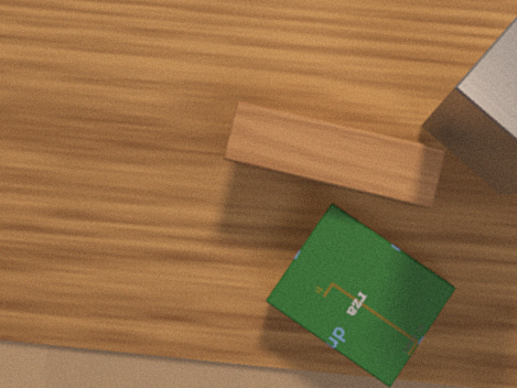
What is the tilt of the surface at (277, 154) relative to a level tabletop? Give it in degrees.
0 degrees
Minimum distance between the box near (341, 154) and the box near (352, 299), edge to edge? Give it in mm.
8 mm
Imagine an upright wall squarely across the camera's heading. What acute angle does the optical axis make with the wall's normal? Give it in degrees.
83 degrees
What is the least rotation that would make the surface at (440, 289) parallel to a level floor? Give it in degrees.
0 degrees
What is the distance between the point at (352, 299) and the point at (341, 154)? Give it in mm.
65 mm
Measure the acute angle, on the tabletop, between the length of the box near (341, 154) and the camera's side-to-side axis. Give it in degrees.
14 degrees
